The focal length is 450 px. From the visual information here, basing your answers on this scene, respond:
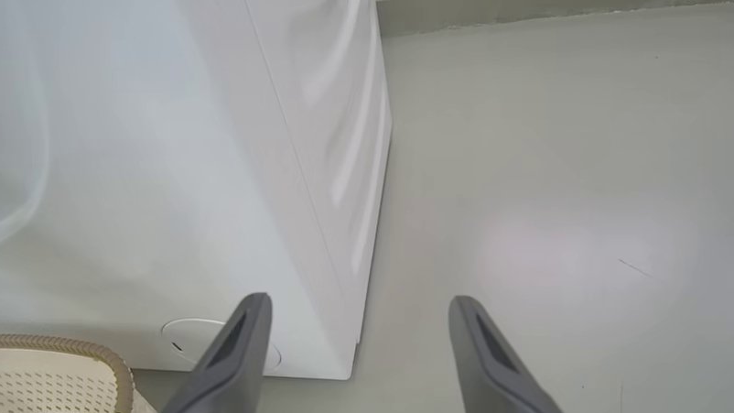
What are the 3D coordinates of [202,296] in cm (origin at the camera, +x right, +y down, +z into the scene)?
(-11.8, 6.5, 32.2)

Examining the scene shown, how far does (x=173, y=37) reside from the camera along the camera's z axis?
0.182 m

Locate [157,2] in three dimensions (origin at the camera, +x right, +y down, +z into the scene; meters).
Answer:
(-0.079, -0.077, 0.172)

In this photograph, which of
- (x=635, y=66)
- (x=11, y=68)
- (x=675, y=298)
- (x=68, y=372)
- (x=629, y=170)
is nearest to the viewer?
(x=11, y=68)

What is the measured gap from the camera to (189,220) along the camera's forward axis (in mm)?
262

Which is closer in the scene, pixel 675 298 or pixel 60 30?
pixel 60 30

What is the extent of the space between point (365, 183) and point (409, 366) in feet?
0.633

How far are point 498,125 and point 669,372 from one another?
1.278 ft

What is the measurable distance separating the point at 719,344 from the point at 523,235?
0.652 ft

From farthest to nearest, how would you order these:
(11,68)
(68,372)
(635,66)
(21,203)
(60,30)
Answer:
(635,66) → (68,372) → (21,203) → (11,68) → (60,30)

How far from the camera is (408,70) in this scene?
2.719ft

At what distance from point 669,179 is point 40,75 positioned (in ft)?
1.974

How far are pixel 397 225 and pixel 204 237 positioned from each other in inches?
12.54

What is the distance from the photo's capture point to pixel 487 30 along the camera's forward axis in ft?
2.891

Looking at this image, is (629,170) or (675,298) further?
(629,170)

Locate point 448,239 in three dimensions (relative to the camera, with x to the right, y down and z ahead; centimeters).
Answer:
(9.5, 3.8, 53.1)

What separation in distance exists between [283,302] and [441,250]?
254mm

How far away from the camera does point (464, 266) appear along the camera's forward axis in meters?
0.499

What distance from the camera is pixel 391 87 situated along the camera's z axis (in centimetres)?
79.7

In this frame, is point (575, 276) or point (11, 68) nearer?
point (11, 68)

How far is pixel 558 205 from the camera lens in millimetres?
541

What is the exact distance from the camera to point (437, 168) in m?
0.626

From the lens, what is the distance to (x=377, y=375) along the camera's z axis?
423mm
